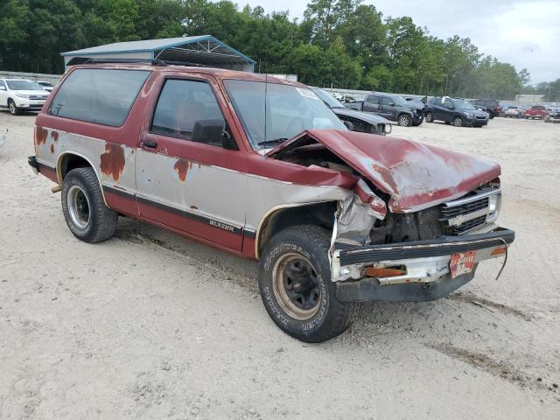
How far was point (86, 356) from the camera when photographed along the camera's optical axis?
301 cm

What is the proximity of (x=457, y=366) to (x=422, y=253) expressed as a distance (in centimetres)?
91

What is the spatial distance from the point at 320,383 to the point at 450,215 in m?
1.42

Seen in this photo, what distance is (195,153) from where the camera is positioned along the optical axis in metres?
3.70

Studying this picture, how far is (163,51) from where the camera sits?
520 inches

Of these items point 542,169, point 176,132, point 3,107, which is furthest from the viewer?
point 3,107

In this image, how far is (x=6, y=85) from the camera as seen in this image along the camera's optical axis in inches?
748

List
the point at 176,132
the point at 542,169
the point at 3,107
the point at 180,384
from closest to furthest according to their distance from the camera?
the point at 180,384 → the point at 176,132 → the point at 542,169 → the point at 3,107

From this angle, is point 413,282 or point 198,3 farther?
point 198,3

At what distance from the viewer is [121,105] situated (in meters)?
4.43

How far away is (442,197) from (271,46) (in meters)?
59.5

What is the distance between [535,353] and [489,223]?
1.00 meters

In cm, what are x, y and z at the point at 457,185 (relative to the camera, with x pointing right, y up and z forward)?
(126, 18, 318)

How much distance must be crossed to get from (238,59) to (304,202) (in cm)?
1349

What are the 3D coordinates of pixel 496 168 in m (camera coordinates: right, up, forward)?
(1.79, 0.34, 3.70)

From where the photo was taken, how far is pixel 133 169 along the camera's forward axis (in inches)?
167

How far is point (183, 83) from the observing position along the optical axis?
399 cm

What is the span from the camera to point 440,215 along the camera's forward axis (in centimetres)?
309

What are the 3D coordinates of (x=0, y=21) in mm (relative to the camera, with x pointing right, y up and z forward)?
(-21762, 14678, 34844)

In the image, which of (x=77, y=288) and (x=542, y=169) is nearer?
(x=77, y=288)

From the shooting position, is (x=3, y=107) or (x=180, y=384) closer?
(x=180, y=384)

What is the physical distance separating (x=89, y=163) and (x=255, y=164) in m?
2.34

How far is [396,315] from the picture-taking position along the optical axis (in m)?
3.71
